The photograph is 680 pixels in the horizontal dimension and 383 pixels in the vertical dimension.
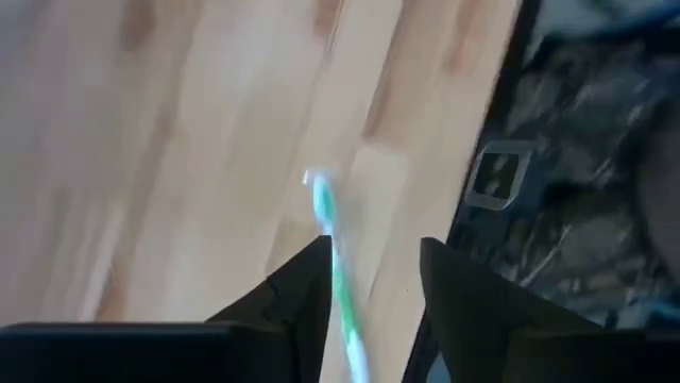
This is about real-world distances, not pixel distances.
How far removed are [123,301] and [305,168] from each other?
5.85 inches

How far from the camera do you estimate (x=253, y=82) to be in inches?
9.13

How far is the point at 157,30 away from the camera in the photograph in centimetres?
21.2

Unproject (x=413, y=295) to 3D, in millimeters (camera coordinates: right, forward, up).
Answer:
(59, 285, -83)

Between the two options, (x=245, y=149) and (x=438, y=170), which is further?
(x=438, y=170)

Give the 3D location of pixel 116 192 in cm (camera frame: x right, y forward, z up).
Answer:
(-14.3, 21.5, 0.2)

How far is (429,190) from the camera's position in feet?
0.916

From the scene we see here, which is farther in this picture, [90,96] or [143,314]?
[143,314]

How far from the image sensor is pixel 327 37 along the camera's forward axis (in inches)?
9.57

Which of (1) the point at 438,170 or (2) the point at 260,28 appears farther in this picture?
(1) the point at 438,170

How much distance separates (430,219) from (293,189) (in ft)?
0.379

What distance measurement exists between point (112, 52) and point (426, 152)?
0.224 m

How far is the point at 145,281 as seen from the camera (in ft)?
0.739

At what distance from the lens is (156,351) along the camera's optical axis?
3.4 centimetres

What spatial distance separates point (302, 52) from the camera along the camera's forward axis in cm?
23.9

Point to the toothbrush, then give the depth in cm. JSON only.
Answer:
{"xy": [323, 207], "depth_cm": 25.4}

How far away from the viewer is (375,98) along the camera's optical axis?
25.8cm

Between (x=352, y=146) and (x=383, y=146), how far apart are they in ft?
0.082
